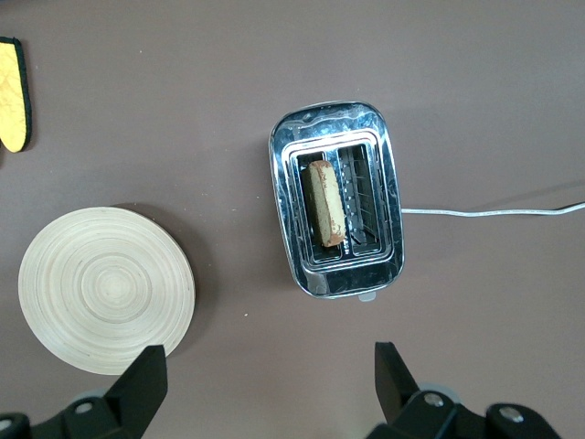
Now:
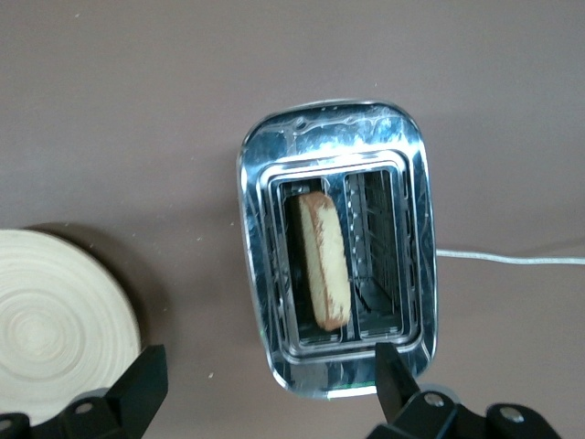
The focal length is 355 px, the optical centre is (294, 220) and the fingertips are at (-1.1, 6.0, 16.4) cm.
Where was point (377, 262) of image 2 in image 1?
[365, 214]
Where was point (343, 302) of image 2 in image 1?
[340, 223]
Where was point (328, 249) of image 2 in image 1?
[329, 190]
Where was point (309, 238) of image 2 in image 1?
[317, 187]
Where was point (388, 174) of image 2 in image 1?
[364, 146]
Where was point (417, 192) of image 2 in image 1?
[384, 157]
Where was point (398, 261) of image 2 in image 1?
[375, 202]
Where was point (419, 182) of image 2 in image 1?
[385, 151]
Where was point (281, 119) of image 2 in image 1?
[296, 115]
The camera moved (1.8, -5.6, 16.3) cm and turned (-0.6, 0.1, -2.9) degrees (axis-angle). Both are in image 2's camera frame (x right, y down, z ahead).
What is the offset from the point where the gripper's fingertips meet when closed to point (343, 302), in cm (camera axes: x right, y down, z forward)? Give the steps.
In image 1: (340, 223)
Lens distortion: small
Corrected for the turn = (340, 223) rotated by (0.6, -0.1, 2.9) degrees = (339, 222)
Disparity in y = 222 - 302 = -80 px
Pixels from centre = 222 - 220 = 2 px
Depth = (focal length * move down - pixels from centre * move ahead) / disparity = (355 * (-5.6) - 2 * 16.3) / (-80) = (-1988 - 32.6) / (-80) = -2020.6 / (-80) = 25.3 cm
Right of the camera = (x - centre x) * depth / focal length = (343 - 294) * 25.3 / 355 = 3.5 cm
Down from the camera = (y - centre y) * depth / focal length = (302 - 220) * 25.3 / 355 = 5.8 cm
From the fingertips = (right, down, depth) - fingertips = (3.5, 5.8, 25.3) - (-1.1, 6.0, 16.4) = (4.6, -0.2, 8.9) cm
Between the fingers? no
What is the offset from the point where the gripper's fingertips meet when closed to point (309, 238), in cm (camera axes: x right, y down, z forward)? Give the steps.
In image 1: (317, 187)
Lens distortion: small
Corrected for the turn = (317, 187) rotated by (0.6, -0.1, 2.9) degrees = (318, 184)
Disparity in y = 184 - 238 = -54 px
Pixels from centre = 184 - 220 = -36 px
Depth = (focal length * move down - pixels from centre * move ahead) / disparity = (355 * (-5.6) - (-36) * 16.3) / (-54) = (-1988 - (-586.8)) / (-54) = -1401.2 / (-54) = 25.9 cm
Right of the camera = (x - centre x) * depth / focal length = (309 - 294) * 25.9 / 355 = 1.1 cm
Down from the camera = (y - centre y) * depth / focal length = (238 - 220) * 25.9 / 355 = 1.3 cm
From the fingertips = (right, down, depth) - fingertips = (1.1, 1.3, 25.9) - (-1.1, 6.0, 16.4) = (2.2, -4.7, 9.5) cm
Between the fingers? no
